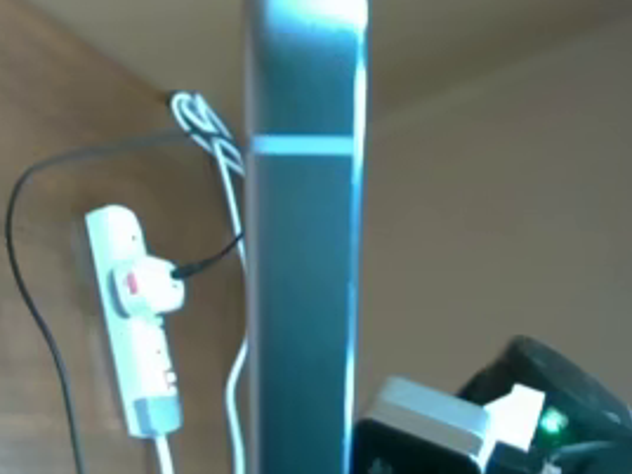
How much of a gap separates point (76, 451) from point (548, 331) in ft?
1.947

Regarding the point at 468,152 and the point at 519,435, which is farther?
the point at 468,152

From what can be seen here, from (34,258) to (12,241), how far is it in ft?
0.072

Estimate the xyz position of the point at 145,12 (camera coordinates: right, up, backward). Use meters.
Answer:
(-0.167, 0.217, -0.762)

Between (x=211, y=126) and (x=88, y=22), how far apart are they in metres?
0.237

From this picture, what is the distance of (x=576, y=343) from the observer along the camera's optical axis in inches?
35.88

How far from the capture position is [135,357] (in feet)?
2.083

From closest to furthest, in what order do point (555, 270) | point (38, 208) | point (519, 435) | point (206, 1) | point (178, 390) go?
1. point (519, 435)
2. point (38, 208)
3. point (178, 390)
4. point (206, 1)
5. point (555, 270)

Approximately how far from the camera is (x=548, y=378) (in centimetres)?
29.9

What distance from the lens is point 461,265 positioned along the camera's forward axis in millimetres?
983

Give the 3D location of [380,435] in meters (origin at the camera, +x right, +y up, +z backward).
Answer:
(0.020, -0.061, -0.232)

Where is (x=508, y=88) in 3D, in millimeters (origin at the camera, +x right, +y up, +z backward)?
(246, 188, -1006)

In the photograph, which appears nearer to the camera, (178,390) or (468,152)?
(178,390)

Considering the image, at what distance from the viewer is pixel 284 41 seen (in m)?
0.058

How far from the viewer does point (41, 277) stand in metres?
0.586

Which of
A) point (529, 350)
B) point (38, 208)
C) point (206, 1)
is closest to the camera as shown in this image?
point (529, 350)

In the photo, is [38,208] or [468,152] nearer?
[38,208]

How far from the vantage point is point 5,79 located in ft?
2.068

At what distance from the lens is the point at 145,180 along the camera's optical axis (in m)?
0.795

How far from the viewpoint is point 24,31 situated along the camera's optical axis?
2.230 feet

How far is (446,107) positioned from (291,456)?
3.276 ft

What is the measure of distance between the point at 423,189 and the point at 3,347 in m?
0.630

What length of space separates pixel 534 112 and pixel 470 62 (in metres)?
0.103
